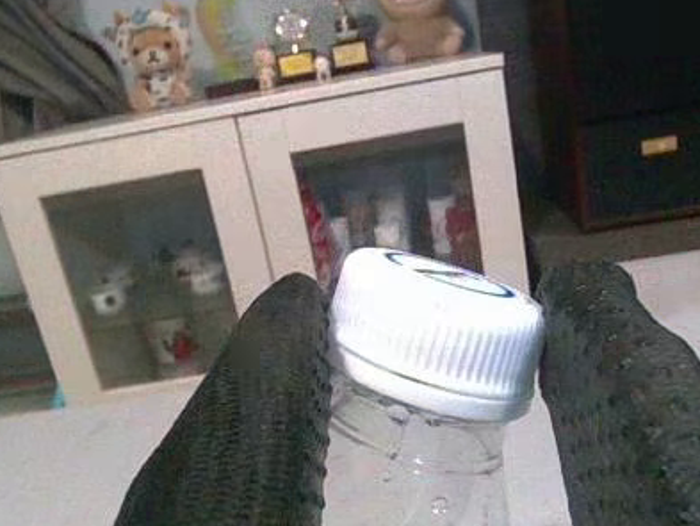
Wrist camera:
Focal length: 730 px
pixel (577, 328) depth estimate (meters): 0.085
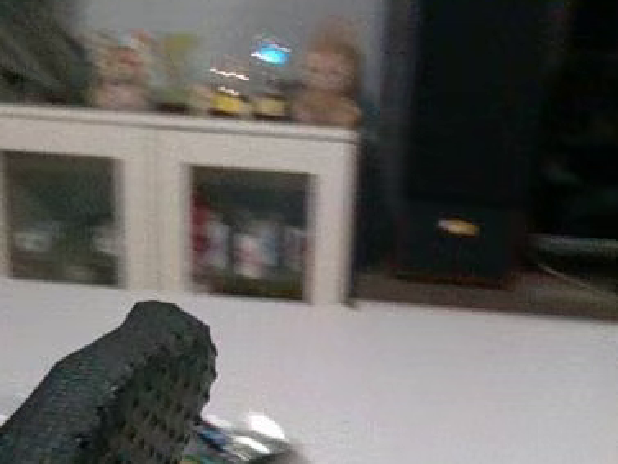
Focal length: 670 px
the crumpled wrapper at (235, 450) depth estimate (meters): 0.385
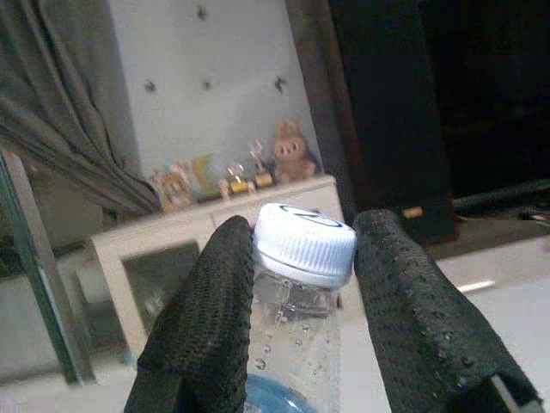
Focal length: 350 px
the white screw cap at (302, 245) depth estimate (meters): 0.091
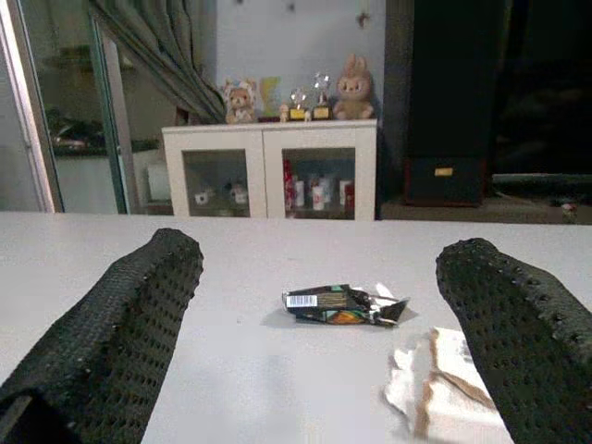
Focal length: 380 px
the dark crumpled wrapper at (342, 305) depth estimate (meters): 0.351
